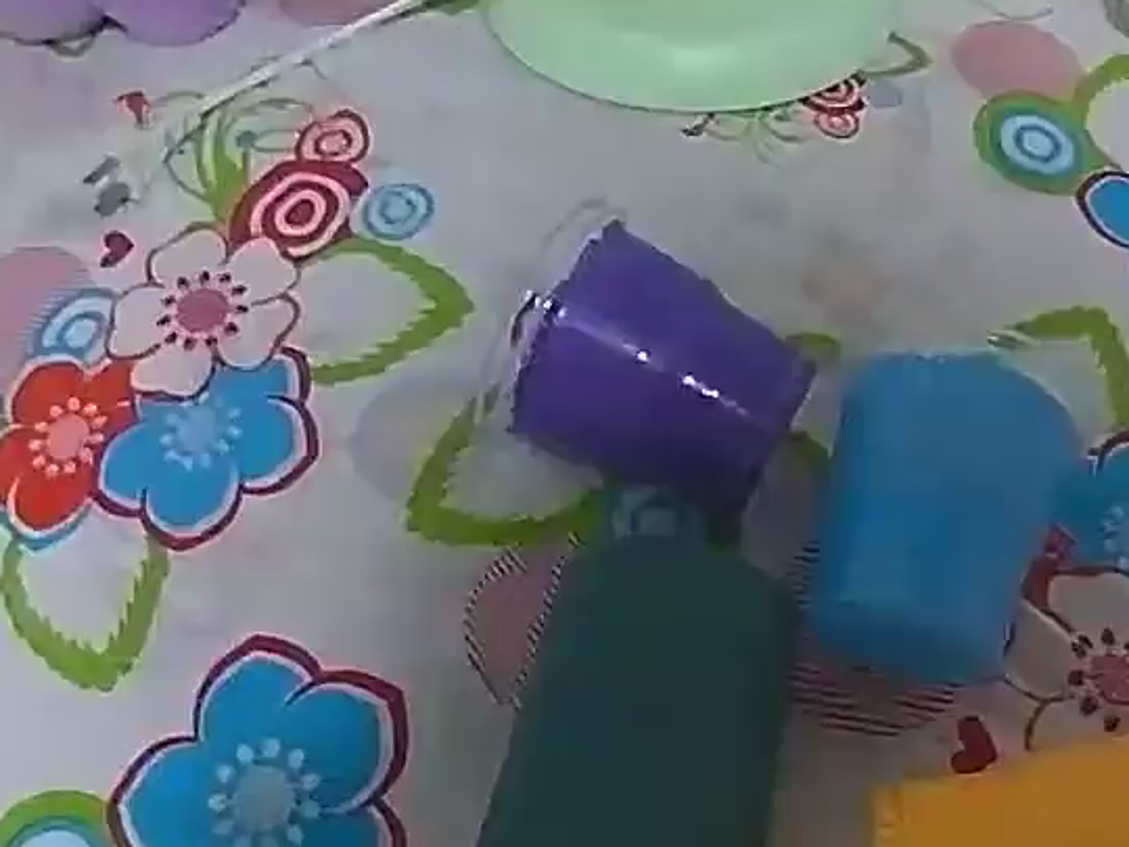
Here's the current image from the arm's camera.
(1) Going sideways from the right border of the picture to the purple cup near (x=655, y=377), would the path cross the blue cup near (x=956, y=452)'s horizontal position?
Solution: yes
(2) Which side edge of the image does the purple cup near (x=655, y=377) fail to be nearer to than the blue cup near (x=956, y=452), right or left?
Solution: right
